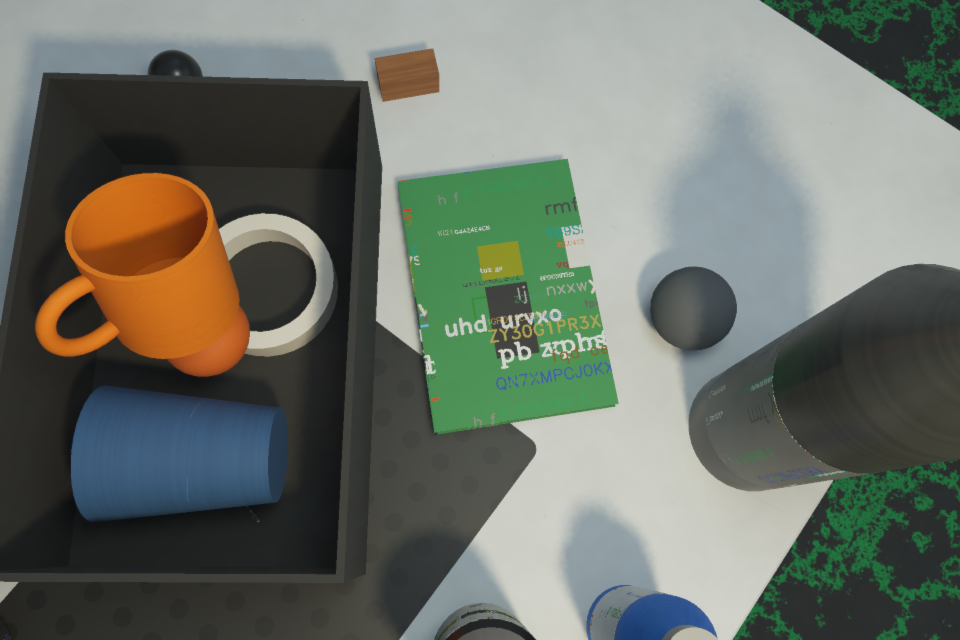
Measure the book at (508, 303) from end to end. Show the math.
Physical size ~ 19.2 cm
Edge pixels: (489, 169), (526, 420)
Apparent size = sqrt((526 - 489)**2 + (420 - 169)**2) = 254 px
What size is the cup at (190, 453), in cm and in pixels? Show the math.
Physical size ~ 12.6 cm
Edge pixels: (71, 453), (287, 453)
Apparent size = 287 - 71 = 216 px
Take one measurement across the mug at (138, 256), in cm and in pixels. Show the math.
Physical size ~ 10.3 cm
Edge pixels: (136, 352), (140, 174)
Apparent size = sqrt((140 - 136)**2 + (352 - 174)**2) = 178 px
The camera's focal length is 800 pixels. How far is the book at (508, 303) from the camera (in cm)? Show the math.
Distance = focal length * physical size / apparent size = 800 * 19.2 / 254 = 60.5 cm
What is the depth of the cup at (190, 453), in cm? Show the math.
Distance = focal length * physical size / apparent size = 800 * 12.6 / 216 = 46.7 cm
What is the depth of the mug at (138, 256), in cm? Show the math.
Distance = focal length * physical size / apparent size = 800 * 10.3 / 178 = 46.3 cm
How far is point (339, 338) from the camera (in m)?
0.580
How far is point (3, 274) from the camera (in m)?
0.587
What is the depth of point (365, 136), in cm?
49.7
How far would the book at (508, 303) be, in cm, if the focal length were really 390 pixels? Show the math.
Distance = focal length * physical size / apparent size = 390 * 19.2 / 254 = 29.5 cm
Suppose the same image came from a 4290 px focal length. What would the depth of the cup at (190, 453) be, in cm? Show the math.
Distance = focal length * physical size / apparent size = 4290 * 12.6 / 216 = 250.2 cm
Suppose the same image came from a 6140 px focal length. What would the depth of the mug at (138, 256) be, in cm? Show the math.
Distance = focal length * physical size / apparent size = 6140 * 10.3 / 178 = 355.3 cm
